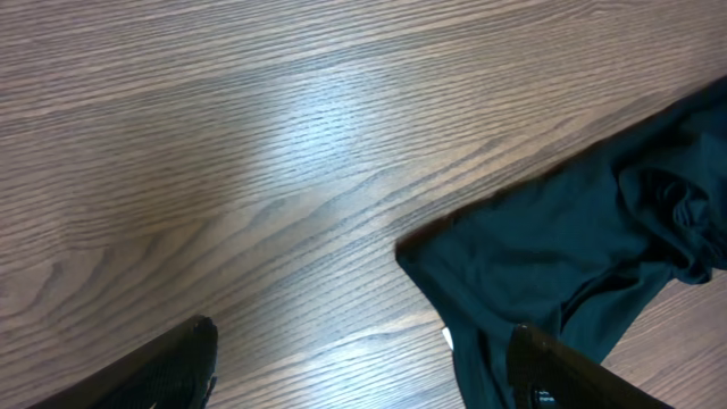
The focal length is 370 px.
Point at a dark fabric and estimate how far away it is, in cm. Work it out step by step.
Pixel: (557, 259)
Edge pixels: (559, 170), (635, 317)
Apparent size = √((635 - 559)² + (317 - 170)²) = 165 px
True size ≈ 14.9 cm
Depth = focal length × true size / apparent size = 370 × 14.9 / 165 = 33.4 cm
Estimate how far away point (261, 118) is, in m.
0.257
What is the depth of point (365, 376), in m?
0.301
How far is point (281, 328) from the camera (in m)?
0.278
